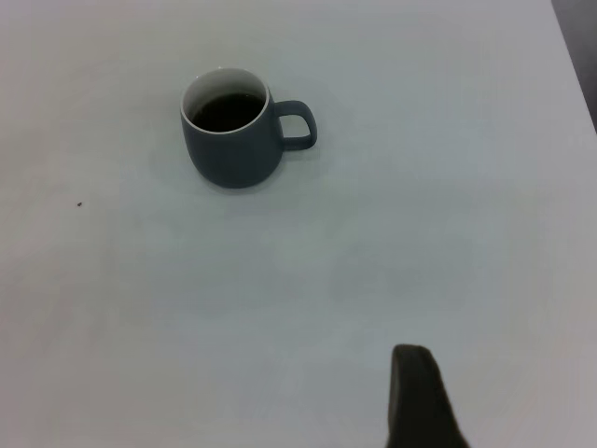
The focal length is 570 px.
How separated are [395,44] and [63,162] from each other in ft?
1.311

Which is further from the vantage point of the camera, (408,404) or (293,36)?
(293,36)

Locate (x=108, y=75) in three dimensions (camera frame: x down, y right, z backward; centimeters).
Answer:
(-18.0, -21.6, -67.0)

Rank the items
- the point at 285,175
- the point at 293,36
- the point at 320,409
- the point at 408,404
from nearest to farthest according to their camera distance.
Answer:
the point at 408,404 → the point at 320,409 → the point at 285,175 → the point at 293,36

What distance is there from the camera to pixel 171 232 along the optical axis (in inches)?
21.89

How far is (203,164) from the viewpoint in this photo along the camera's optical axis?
558 mm

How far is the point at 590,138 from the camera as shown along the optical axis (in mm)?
593

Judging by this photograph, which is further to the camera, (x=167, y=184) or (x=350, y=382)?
(x=167, y=184)

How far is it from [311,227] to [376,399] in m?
0.173

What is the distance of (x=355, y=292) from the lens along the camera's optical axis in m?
0.515

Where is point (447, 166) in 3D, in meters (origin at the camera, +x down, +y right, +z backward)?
(-0.064, 0.157, -0.582)

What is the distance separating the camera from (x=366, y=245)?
540 millimetres

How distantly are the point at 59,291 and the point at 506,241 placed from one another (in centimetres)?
41.8

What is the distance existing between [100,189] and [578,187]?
1.572 ft

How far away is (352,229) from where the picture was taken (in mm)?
549

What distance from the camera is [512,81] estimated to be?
0.637 m

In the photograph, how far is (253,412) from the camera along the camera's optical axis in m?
0.464

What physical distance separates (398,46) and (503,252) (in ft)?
0.939

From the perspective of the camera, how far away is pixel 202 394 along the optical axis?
0.474 meters

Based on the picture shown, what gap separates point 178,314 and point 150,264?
0.197 feet

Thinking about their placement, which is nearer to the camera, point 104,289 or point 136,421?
point 136,421

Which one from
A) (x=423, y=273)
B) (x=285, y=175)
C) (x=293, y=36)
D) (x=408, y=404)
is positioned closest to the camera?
(x=408, y=404)

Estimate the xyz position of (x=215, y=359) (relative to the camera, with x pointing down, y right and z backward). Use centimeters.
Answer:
(11.2, -6.7, -48.8)
